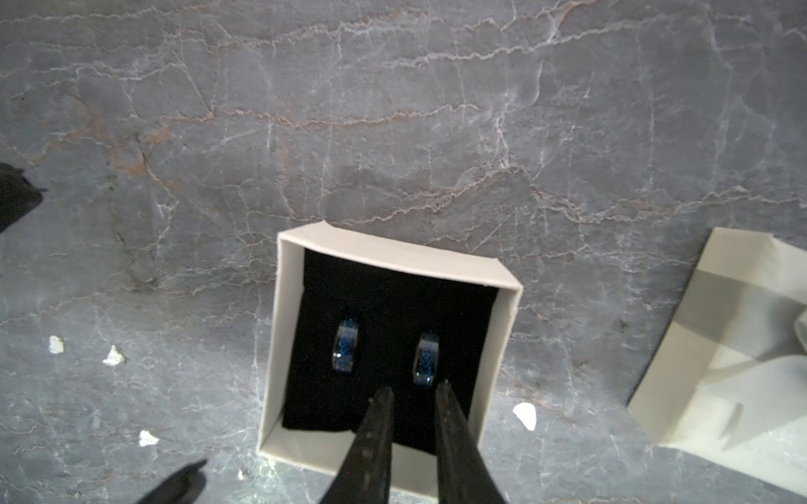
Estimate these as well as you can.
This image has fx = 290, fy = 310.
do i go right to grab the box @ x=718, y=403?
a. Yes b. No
a
